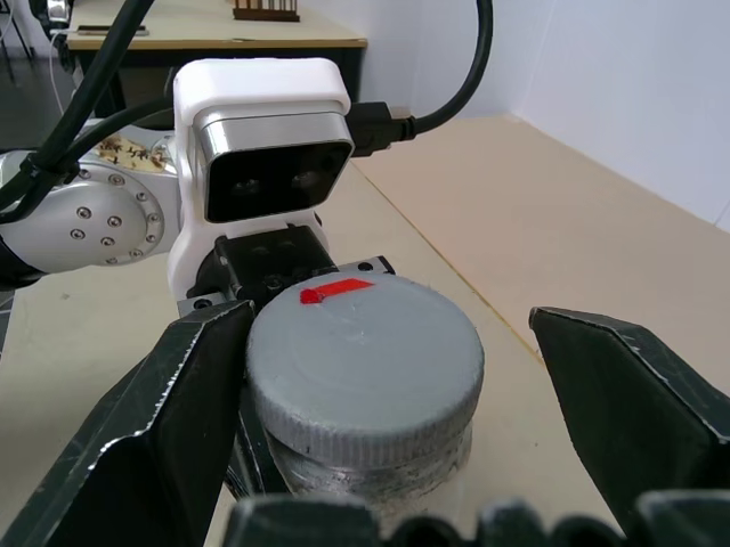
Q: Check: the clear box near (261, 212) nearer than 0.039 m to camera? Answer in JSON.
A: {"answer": null}
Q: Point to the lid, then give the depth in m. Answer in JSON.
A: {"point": [363, 359], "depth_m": 0.084}
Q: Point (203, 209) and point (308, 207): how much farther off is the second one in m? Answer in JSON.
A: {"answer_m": 0.021}
